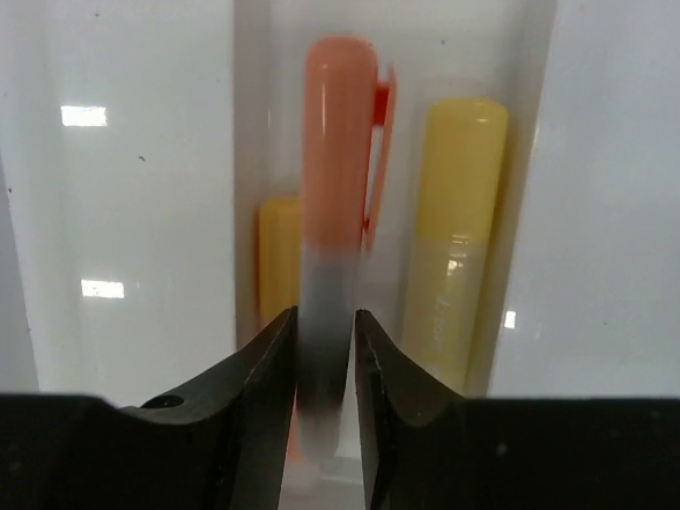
### Which is farther from the spot the photo was taken from, the surface at x=610, y=162 or the surface at x=274, y=441? Tell me briefly.
The surface at x=610, y=162, I'd say.

### What's farther from the viewpoint: the surface at x=647, y=302 or the surface at x=649, y=4? Answer in a sentence.
It would be the surface at x=647, y=302.

### Judging by depth only, is the surface at x=75, y=204 nearer to the viewer than the surface at x=549, y=74? Write 1 for yes and 0 for no.
0

### How far is the surface at x=401, y=53 from me, looking through this camera? Answer in a sentence.
It's about 139 mm away.

